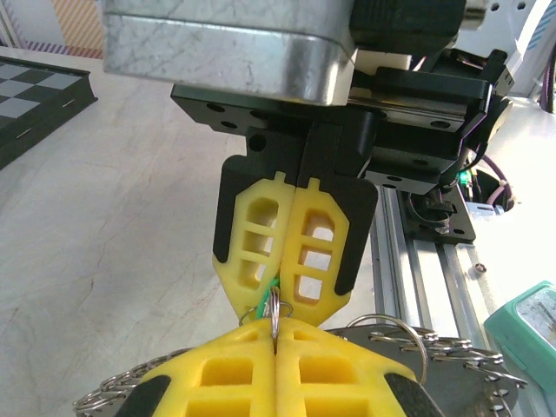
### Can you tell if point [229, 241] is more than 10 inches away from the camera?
No.

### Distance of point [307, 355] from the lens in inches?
2.8 inches.

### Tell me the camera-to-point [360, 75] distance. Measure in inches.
4.2 inches.

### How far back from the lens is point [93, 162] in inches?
15.7 inches.

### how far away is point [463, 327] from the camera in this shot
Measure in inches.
10.8 inches.

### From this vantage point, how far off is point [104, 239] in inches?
12.5 inches.

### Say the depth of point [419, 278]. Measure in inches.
12.1 inches.

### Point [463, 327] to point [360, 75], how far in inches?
9.9 inches.

